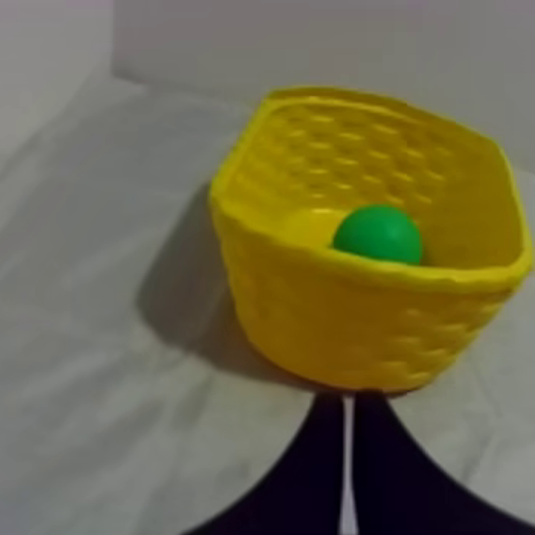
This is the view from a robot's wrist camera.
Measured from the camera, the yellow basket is 32 cm away.
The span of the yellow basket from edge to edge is 18 cm.
